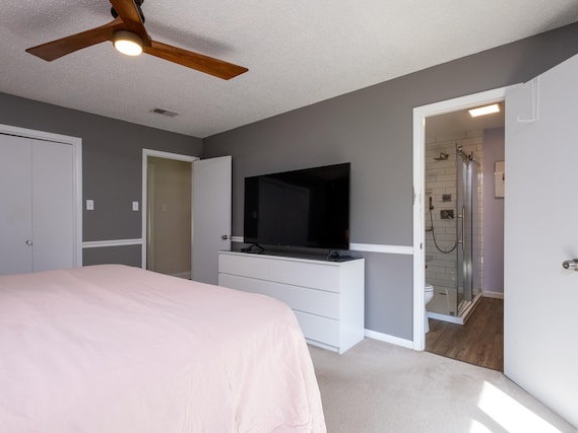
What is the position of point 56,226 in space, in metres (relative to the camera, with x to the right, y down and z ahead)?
(-2.52, 0.11, 3.16)

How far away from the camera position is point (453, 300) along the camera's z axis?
3.68m

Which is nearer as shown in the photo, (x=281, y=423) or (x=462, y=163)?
(x=281, y=423)

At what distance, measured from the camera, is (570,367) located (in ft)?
5.70

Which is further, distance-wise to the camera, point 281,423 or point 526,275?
point 526,275

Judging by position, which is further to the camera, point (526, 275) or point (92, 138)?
point (92, 138)

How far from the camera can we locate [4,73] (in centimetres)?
240

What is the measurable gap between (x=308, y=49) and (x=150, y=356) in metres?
2.16

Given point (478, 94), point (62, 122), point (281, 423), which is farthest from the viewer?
point (62, 122)

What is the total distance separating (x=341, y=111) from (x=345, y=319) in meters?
1.98

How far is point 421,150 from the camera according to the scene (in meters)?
2.62

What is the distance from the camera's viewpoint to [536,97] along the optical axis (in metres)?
1.95

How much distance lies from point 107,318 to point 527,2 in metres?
2.67

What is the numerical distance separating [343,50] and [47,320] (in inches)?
92.0

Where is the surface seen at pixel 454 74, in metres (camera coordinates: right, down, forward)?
(1.29, -1.11, 2.45)

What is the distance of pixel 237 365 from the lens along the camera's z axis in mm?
997

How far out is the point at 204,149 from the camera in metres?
4.52

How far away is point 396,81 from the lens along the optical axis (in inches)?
107

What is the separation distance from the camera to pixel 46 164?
3084 mm

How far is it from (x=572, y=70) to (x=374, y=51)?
1127mm

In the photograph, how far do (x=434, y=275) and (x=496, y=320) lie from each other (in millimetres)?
887

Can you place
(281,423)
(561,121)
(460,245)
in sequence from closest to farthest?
1. (281,423)
2. (561,121)
3. (460,245)

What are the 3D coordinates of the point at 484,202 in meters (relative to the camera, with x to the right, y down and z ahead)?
(2.71, -0.20, 4.39)
